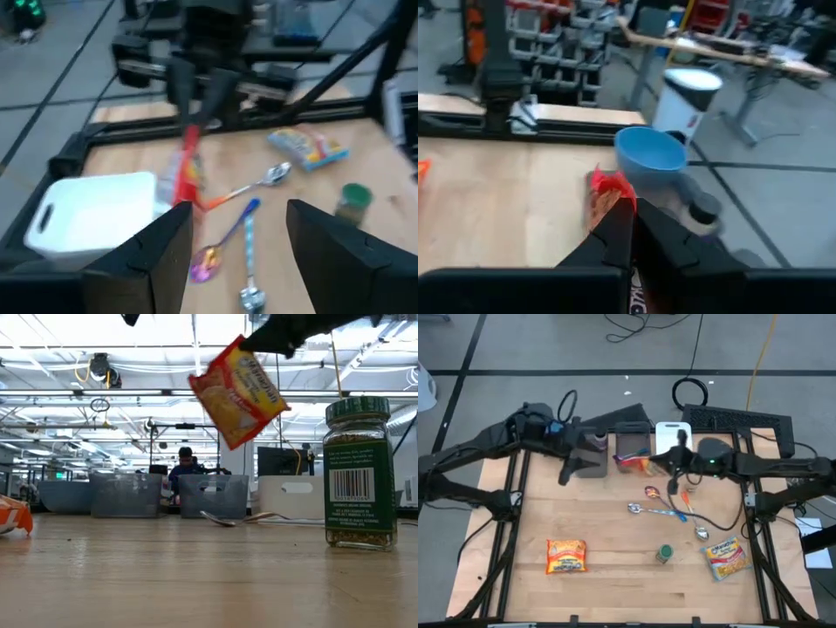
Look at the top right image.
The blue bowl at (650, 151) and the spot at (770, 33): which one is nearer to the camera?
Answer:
blue bowl at (650, 151)
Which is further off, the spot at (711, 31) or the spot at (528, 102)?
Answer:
spot at (711, 31)
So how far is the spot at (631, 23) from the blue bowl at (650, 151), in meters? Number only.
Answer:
1.78
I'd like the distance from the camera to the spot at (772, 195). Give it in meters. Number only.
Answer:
2.26
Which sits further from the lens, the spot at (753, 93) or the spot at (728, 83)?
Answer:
spot at (728, 83)
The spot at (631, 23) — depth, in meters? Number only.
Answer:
2.12
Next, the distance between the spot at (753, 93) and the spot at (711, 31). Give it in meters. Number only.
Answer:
2.14
